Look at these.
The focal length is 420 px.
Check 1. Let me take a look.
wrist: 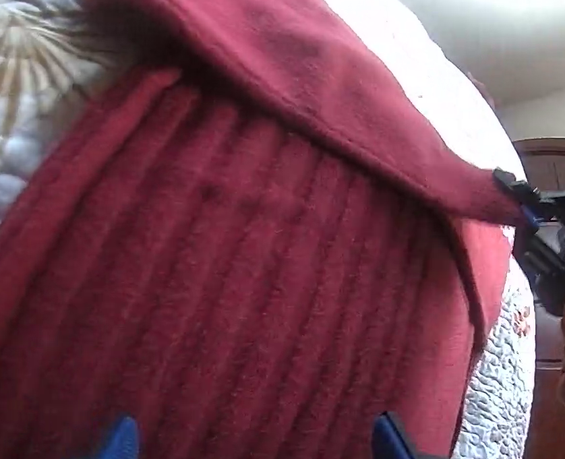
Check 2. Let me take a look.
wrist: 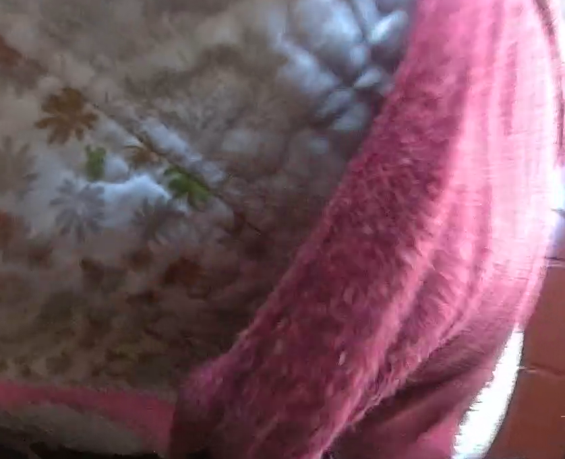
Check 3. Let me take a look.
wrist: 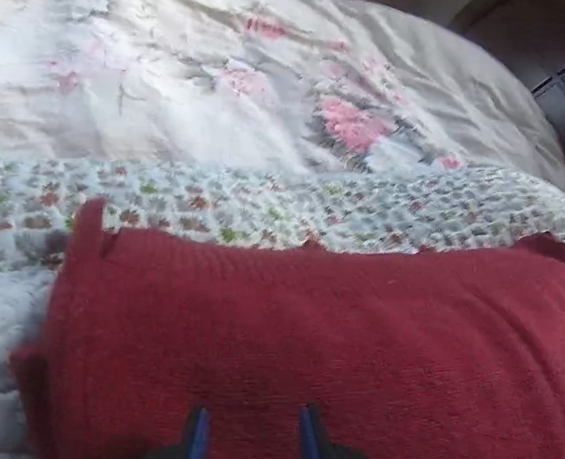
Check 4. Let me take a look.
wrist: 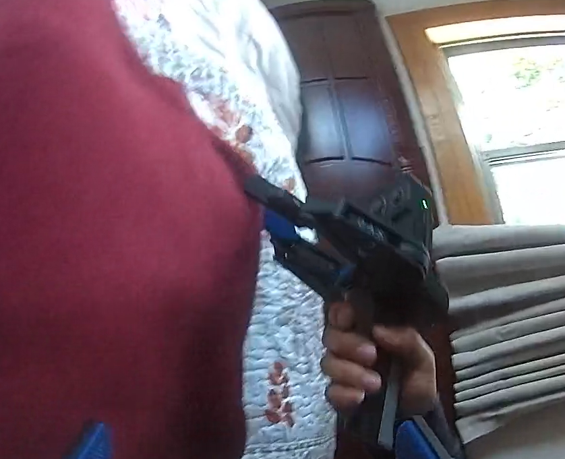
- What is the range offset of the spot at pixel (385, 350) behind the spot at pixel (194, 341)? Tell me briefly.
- The spot at pixel (385, 350) is 7.9 cm farther back.
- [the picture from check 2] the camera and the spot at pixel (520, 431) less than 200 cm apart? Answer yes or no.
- yes
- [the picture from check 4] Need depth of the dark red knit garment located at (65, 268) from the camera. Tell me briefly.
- Maybe 14.6 cm.
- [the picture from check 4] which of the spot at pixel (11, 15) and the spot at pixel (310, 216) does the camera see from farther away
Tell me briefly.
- The spot at pixel (310, 216) sits farther back.
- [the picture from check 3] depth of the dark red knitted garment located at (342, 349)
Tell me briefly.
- 17.5 cm from the camera.
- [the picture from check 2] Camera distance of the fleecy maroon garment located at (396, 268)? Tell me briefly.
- 8.4 cm.
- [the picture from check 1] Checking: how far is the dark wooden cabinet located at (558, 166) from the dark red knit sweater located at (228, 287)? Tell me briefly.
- Around 177.1 cm.
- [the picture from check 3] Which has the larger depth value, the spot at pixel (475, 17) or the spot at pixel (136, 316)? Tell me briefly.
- The spot at pixel (475, 17) is farther.
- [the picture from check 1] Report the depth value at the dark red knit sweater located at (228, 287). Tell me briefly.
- Approximately 19.3 cm.
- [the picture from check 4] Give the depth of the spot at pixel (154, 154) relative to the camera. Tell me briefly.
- 21.1 cm, roughly.
